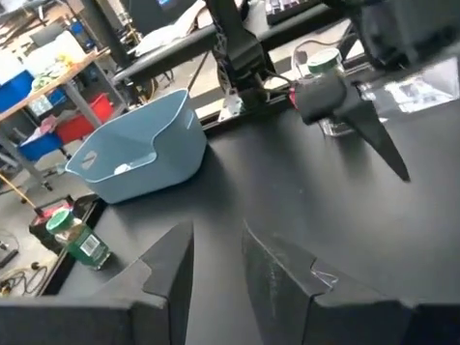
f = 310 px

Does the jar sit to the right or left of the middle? Left
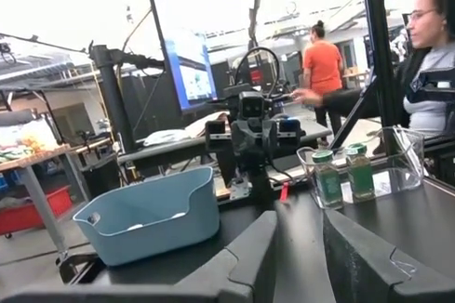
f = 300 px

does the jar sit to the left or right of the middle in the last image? Right
